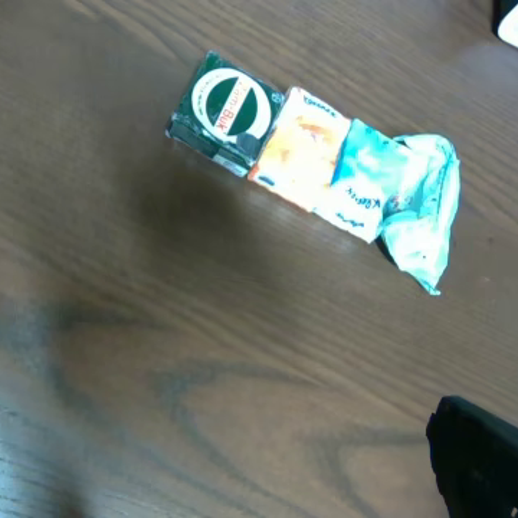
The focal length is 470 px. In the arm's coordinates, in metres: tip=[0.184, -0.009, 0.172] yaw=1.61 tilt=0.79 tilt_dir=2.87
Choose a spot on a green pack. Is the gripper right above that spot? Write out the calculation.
Green pack: pixel (220, 123)
Going straight down, the gripper lands at: (102, 405)
Offset right in the picture ~ 0.061 m
Offset up in the picture ~ 0.176 m
Picture right, in the arm's axes = (cos(yaw), sin(yaw)) = (cos(1.61), sin(1.61)) = (-0.039, 0.999)
Picture up, in the arm's axes = (-sin(yaw), cos(yaw)) = (-0.999, -0.039)
Move = offset right * picture right + offset up * picture up = 0.061 * (-0.039, 0.999) + 0.176 * (-0.999, -0.039) = (-0.178, 0.054) m
New position = tip + move = (0.184, -0.009) + (-0.178, 0.054) = (0.006, 0.045) m
Length of the move = sqrt((-0.178)**2 + 0.054**2) = 0.186 m
Lined up (within 0.02 m)? 0.186 >= 0.02, so no
